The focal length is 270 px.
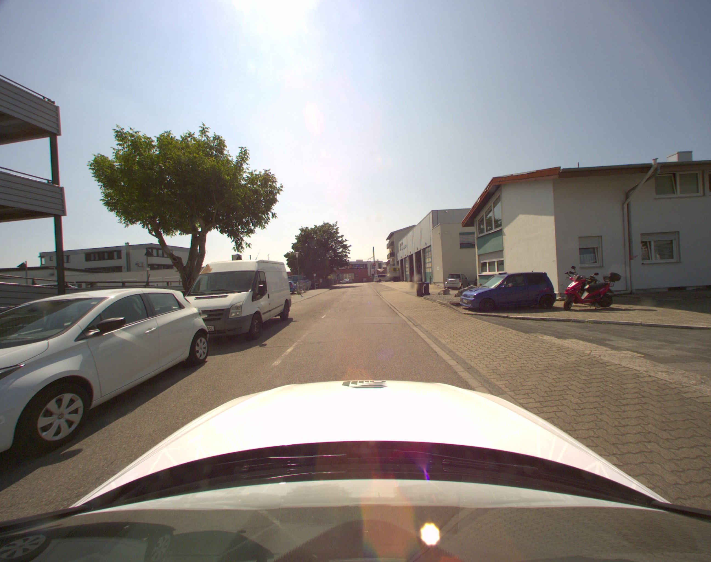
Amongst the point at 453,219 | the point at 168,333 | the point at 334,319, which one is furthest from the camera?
the point at 453,219

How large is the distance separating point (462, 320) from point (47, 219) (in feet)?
51.8

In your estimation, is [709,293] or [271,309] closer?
[271,309]

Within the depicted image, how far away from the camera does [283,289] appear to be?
10207mm

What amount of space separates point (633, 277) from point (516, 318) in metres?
7.72

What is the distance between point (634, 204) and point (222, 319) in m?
16.8

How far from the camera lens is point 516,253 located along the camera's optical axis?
1473 centimetres

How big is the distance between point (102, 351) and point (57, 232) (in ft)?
36.1

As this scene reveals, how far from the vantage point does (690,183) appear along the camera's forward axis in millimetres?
11762

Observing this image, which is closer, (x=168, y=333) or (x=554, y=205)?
(x=168, y=333)

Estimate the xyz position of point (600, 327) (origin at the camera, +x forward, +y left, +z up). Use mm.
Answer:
(6292, -5673, -1128)

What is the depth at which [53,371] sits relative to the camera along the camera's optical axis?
2.60 m

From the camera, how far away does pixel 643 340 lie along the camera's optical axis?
4962 mm

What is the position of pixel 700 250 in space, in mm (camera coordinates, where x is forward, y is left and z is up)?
(11659, -14923, 1267)

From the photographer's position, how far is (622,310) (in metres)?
8.18

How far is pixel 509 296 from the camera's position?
9.83 meters

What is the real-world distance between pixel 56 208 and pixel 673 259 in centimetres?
2525

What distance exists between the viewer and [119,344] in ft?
11.1

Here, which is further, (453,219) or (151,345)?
(453,219)

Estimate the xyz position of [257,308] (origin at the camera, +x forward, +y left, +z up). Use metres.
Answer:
(7.40, 2.85, -0.78)

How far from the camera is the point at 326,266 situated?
51.0 m

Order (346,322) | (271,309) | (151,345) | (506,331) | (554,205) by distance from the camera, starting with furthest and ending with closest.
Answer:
(554,205), (346,322), (271,309), (506,331), (151,345)

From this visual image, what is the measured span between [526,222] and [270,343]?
13638mm
